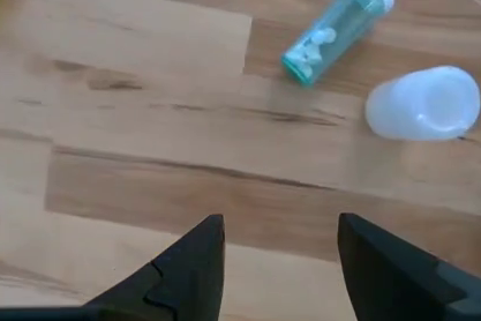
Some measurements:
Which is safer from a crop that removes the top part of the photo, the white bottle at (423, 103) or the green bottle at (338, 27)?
the white bottle
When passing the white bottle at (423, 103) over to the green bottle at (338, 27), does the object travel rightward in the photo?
no
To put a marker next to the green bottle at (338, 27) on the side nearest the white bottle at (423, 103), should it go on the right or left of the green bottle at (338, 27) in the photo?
right
